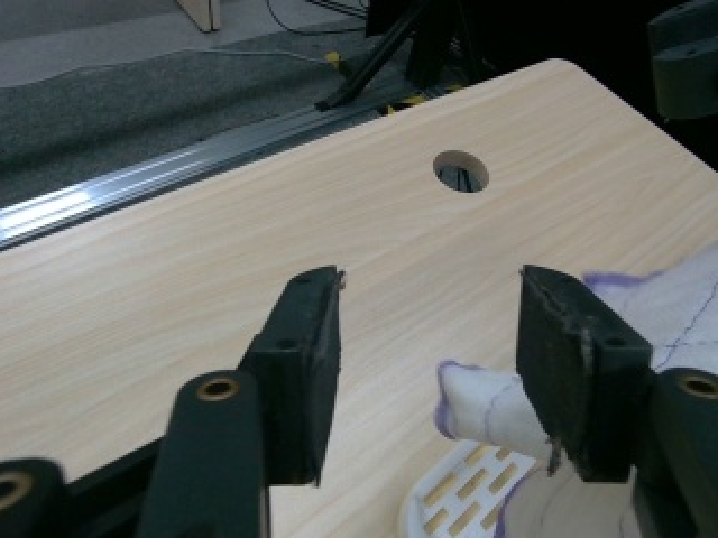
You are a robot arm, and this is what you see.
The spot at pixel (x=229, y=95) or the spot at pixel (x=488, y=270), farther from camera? spot at pixel (x=229, y=95)
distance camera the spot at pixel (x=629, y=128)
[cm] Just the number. 48
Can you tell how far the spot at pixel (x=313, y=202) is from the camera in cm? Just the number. 36
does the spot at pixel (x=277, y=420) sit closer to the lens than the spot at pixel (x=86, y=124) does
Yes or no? yes
